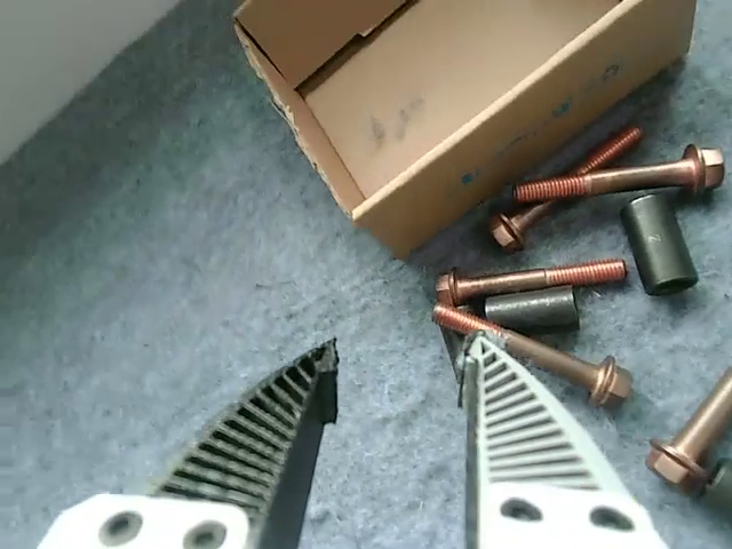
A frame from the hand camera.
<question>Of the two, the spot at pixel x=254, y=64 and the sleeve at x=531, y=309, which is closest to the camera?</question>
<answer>the sleeve at x=531, y=309</answer>
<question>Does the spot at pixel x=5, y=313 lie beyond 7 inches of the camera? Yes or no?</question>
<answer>yes</answer>
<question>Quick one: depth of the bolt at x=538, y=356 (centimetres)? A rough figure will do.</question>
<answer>~20 centimetres</answer>
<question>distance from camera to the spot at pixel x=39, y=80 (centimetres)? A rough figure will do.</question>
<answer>~41 centimetres</answer>
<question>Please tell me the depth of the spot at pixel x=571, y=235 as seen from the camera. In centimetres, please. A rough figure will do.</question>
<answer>~22 centimetres</answer>
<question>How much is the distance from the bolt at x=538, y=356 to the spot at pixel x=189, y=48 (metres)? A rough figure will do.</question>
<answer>~0.33 metres</answer>
